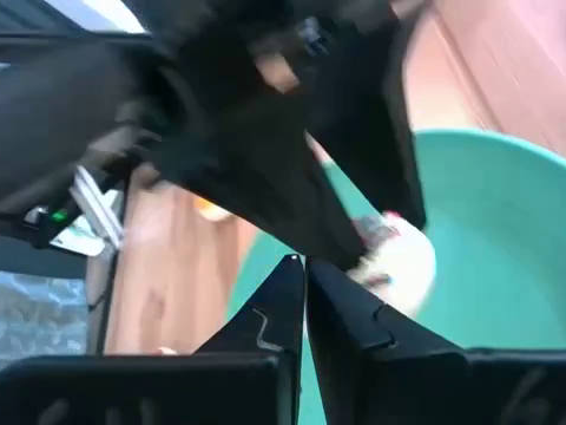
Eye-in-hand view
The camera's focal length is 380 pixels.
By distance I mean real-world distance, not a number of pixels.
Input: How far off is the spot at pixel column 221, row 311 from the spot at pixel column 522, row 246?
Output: About 19.2 cm apart.
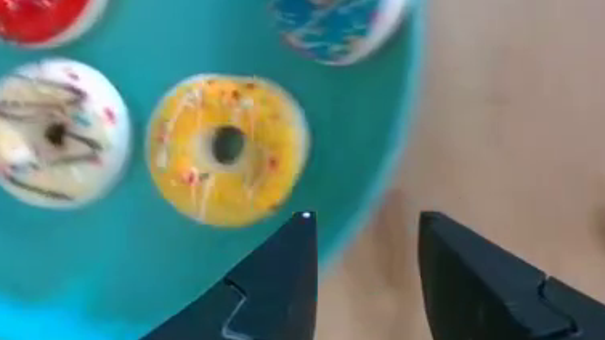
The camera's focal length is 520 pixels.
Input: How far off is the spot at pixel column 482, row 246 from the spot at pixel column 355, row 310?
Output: About 9.0 cm apart.
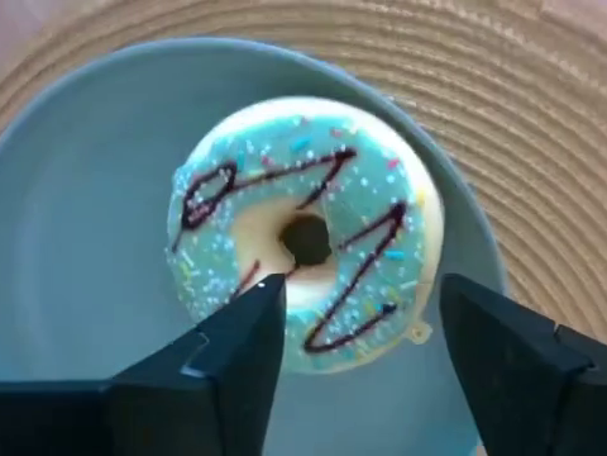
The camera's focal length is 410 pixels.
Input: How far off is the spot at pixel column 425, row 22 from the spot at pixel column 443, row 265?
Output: About 7.3 cm apart.
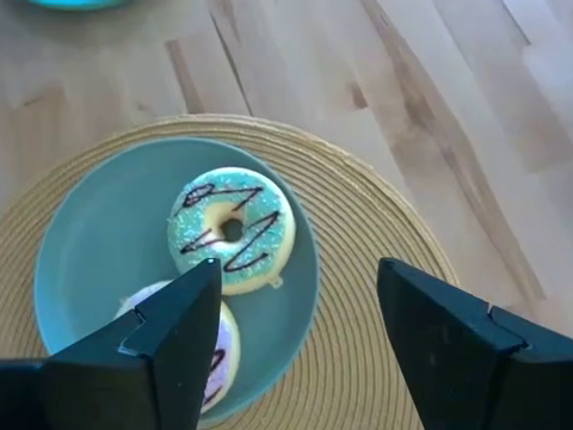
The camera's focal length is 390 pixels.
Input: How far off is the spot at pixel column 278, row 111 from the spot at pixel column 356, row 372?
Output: About 19.4 cm apart.
